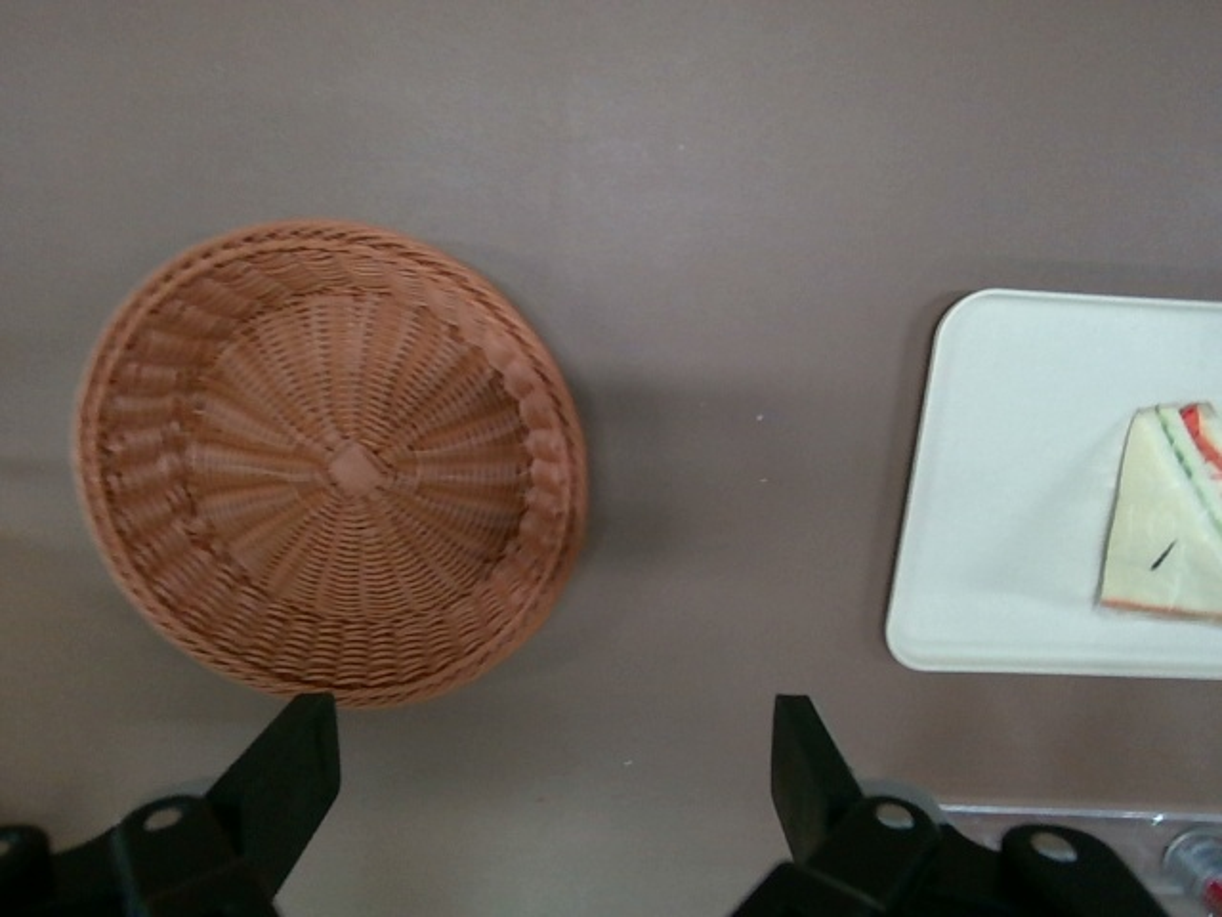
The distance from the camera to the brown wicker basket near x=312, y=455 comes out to 18.4 inches.
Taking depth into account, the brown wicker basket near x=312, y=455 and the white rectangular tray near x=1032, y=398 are 18.4 inches apart.
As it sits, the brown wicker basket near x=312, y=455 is 2.2 inches tall.
